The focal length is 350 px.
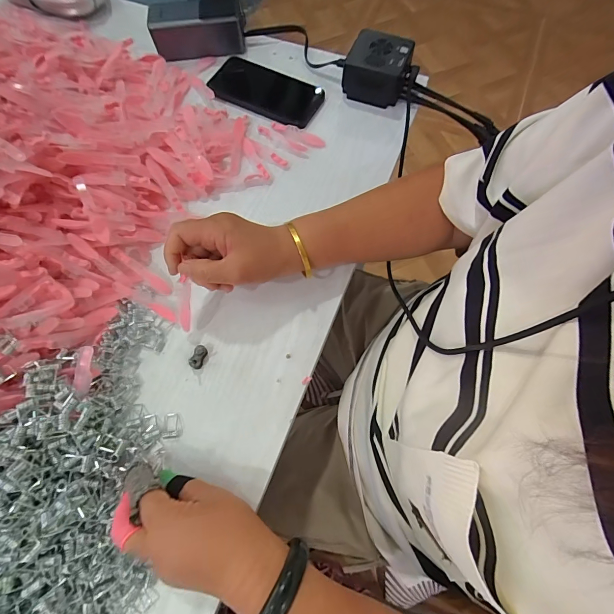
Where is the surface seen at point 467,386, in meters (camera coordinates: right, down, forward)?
(0.116, 0.057, 0.250)

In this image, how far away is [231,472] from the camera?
1.053 feet

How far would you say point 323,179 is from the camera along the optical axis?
44.3 cm

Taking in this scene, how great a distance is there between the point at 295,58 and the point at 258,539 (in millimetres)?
613

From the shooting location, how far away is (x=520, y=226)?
0.249 meters

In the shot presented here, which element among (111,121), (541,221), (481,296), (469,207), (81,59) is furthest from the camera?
(81,59)

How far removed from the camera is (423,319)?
368mm

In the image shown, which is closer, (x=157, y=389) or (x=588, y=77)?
(x=157, y=389)

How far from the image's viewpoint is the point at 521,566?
18.2cm

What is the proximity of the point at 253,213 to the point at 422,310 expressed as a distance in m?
0.232

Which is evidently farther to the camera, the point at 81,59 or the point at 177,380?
the point at 81,59

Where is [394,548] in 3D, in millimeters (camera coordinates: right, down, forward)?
(102, 283, 407)

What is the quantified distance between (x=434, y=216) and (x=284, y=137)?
231 millimetres

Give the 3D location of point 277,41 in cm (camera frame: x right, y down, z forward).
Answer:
(-4.6, -41.1, 53.7)

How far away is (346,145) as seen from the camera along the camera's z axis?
464 mm

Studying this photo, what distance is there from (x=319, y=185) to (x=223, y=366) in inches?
9.93

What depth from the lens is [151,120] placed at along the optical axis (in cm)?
43.8

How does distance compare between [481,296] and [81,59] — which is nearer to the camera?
[481,296]

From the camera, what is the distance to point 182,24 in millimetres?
483

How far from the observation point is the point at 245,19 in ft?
5.791

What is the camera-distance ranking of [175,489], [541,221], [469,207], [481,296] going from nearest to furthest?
[541,221] → [481,296] → [175,489] → [469,207]

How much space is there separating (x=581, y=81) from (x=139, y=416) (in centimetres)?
242.8

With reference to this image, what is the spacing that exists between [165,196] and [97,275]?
0.124 m
